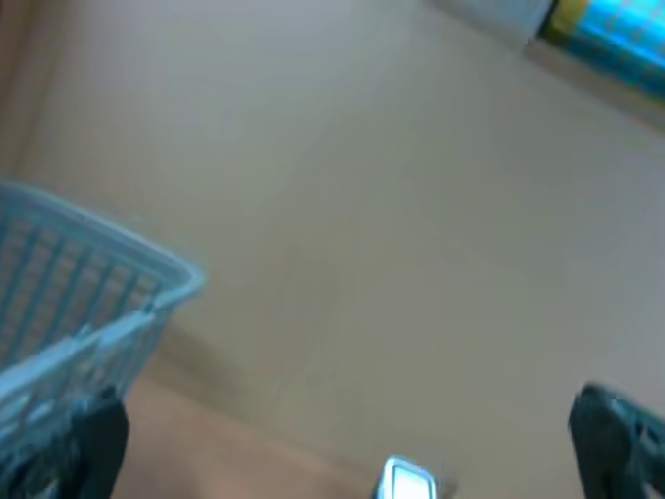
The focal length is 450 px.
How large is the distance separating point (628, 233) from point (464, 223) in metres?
0.264

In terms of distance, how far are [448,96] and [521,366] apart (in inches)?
18.05

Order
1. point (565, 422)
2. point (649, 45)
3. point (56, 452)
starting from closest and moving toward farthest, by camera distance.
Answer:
point (56, 452)
point (649, 45)
point (565, 422)

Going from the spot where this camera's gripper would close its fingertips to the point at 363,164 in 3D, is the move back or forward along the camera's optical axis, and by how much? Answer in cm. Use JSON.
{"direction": "forward", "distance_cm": 60.6}

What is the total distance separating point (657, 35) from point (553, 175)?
0.220 meters

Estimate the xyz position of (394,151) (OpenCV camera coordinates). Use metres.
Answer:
(0.096, -0.152, 0.695)

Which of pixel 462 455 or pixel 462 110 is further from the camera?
pixel 462 455

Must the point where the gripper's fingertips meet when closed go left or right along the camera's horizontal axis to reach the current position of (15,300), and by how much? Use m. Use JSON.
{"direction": "left", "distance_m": 0.409}

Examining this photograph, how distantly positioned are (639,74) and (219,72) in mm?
600

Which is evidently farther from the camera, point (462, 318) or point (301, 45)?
point (462, 318)

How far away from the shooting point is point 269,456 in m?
0.784

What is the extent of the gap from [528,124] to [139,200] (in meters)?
0.618

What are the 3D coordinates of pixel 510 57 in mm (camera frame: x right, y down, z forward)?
(266, -286, 655)

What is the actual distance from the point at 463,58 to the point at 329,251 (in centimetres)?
35.7

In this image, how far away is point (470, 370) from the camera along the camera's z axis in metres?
0.749

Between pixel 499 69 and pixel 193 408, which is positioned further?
pixel 193 408

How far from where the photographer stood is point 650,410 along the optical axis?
2.446 ft

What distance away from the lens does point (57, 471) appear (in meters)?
0.077

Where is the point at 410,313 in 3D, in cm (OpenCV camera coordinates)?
(13.0, 10.6, 73.9)

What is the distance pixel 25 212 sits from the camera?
1.849ft

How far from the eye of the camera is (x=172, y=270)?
0.565 meters

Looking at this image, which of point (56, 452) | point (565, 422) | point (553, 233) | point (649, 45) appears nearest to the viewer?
point (56, 452)

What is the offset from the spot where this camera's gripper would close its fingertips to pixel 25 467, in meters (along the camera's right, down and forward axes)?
(-0.049, -0.001, -0.027)

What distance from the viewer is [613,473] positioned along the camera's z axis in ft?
0.261

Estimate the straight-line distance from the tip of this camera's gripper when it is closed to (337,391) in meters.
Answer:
0.702

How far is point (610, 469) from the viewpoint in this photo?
8.0cm

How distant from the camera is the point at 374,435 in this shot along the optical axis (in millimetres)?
773
